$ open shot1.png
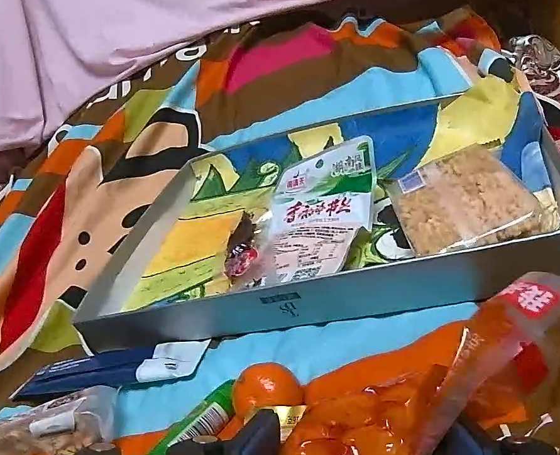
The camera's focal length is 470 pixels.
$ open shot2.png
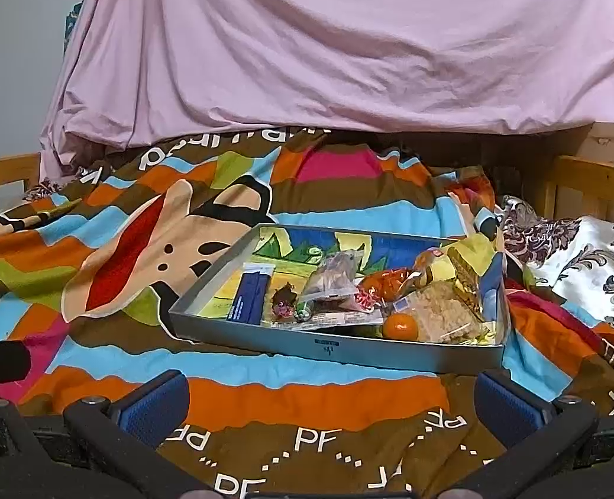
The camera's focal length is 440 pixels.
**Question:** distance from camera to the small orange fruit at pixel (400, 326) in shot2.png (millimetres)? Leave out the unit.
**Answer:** 401

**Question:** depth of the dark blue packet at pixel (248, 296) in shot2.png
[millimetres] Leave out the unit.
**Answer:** 546

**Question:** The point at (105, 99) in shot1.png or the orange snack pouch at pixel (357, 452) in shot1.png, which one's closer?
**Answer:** orange snack pouch at pixel (357, 452) in shot1.png

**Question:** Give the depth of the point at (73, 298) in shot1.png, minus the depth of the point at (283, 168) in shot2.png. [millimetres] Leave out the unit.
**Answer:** -353

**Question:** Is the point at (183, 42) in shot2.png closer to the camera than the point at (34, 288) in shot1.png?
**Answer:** No

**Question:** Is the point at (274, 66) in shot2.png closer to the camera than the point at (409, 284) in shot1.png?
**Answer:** No

